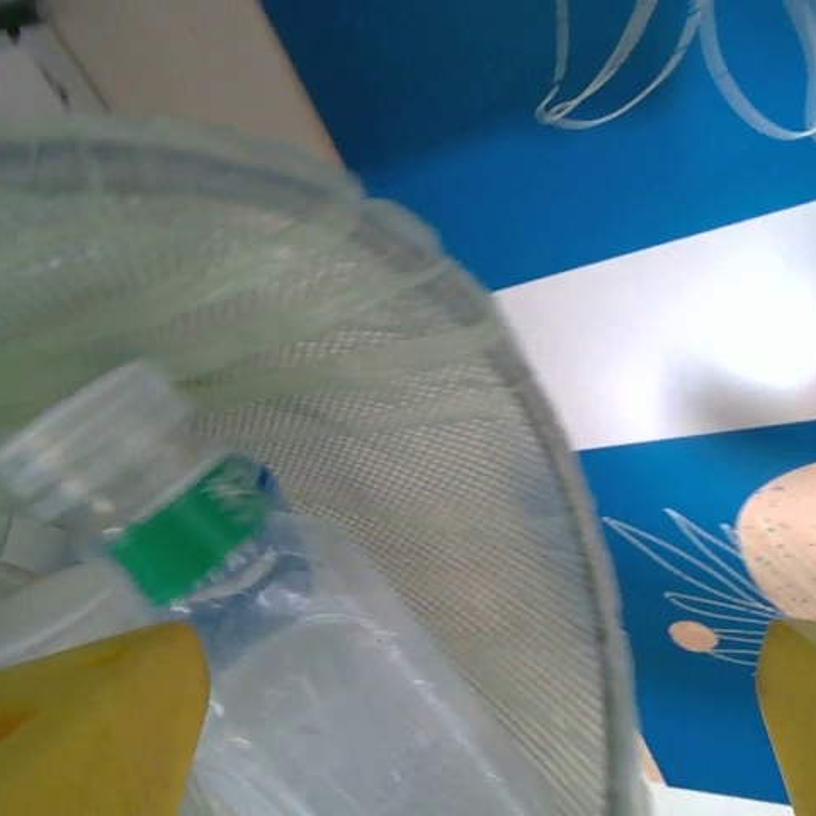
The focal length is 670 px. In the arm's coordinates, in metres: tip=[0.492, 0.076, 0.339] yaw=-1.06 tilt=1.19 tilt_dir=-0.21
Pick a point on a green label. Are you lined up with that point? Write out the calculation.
Green label: at (169, 551)
Where the gripper would land, going straight down: (59, 648)
Error right in the picture ≈ 0.003 m
Error up in the picture ≈ 0.019 m
Picture right, in the arm's axes = (cos(yaw), sin(yaw)) = (cos(-1.06), sin(-1.06)) = (0.489, -0.872)
Picture up, in the arm's axes = (-sin(yaw), cos(yaw)) = (0.872, 0.489)
Move = error right * picture right + error up * picture up = 0.003 * (0.489, -0.872) + 0.019 * (0.872, 0.489) = (0.018, 0.007) m
Goal = tip + move = (0.492, 0.076) + (0.018, 0.007) = (0.510, 0.083) m
Distance to move = sqrt(0.018^2 + 0.007^2) = 0.019 m
Lined up (within 0.02 m)? 0.019 < 0.02, so yes
